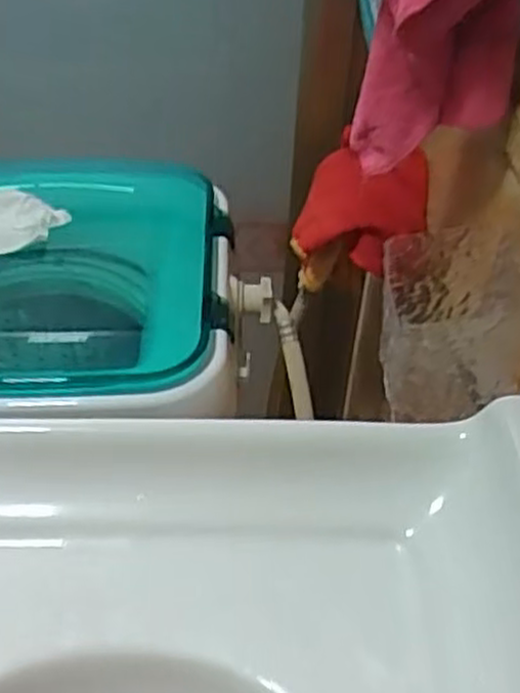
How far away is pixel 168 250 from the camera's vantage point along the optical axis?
1.014m

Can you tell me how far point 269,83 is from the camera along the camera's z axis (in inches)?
49.20

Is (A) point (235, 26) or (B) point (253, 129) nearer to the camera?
(A) point (235, 26)

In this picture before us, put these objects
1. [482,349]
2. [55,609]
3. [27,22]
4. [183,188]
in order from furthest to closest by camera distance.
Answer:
1. [27,22]
2. [183,188]
3. [482,349]
4. [55,609]

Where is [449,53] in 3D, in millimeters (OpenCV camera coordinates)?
(136, -209, 591)

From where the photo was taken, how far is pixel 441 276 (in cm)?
64.1

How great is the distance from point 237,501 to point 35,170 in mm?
572

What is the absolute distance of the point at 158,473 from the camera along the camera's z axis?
529mm

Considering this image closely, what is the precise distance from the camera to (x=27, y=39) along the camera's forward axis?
1.155 m

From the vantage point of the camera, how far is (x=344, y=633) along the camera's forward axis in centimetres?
51.0

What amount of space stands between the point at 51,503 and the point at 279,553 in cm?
15.3

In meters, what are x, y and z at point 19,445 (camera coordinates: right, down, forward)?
(-0.160, 0.067, 0.532)

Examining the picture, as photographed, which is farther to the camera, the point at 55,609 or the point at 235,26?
the point at 235,26

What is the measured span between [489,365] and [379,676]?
22.2cm

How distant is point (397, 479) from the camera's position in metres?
0.531

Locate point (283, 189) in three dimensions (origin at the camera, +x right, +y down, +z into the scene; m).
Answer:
(0.041, -0.274, 1.442)

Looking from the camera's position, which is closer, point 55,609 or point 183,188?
point 55,609

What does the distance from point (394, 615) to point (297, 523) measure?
8.6cm

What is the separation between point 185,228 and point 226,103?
1.173ft

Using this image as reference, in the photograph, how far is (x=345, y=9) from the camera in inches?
42.88

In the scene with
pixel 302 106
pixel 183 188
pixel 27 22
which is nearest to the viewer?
pixel 183 188

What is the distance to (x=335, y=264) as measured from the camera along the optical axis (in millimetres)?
855

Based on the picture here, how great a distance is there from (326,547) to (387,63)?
1.223ft
